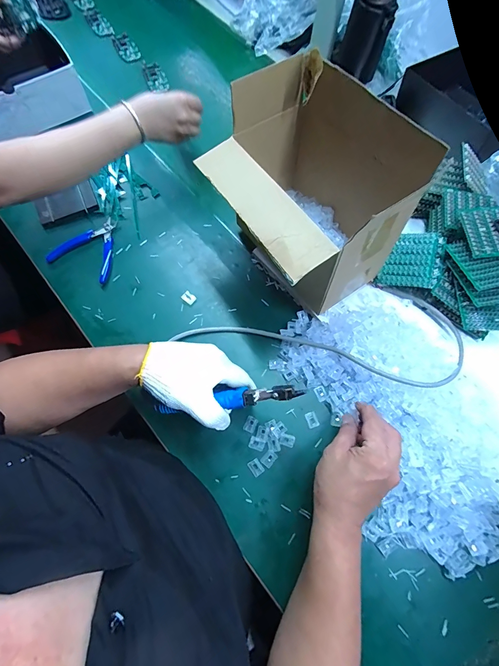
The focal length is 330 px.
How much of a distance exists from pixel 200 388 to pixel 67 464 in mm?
153

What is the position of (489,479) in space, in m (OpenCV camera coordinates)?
(0.307, 0.186, 0.425)

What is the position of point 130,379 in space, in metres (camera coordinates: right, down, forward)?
(-0.138, 0.053, 0.384)

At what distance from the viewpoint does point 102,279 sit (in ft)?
1.731

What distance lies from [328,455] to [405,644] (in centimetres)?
23.9

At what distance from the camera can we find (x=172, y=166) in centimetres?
65.2

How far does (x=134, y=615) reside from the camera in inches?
9.09

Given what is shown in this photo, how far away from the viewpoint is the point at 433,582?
1.361ft

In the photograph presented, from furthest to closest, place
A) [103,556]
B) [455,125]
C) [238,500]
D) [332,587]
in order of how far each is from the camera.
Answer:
[455,125] → [238,500] → [332,587] → [103,556]

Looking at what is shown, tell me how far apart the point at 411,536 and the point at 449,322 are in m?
0.315

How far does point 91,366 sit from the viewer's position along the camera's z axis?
38.5 cm

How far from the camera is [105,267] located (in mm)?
543

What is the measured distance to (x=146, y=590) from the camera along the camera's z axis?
25.0cm

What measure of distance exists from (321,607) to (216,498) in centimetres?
16.9

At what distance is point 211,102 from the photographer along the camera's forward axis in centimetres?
75.8

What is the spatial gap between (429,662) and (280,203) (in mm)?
567

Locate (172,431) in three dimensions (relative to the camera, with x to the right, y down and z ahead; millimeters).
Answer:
(-107, 138, 466)

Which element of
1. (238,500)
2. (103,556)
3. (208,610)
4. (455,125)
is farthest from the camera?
(455,125)

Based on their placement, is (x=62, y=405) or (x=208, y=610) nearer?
(x=208, y=610)

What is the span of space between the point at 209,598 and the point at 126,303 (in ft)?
1.321

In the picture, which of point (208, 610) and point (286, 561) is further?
point (286, 561)

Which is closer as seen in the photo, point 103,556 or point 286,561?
point 103,556

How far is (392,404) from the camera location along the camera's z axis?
0.457m
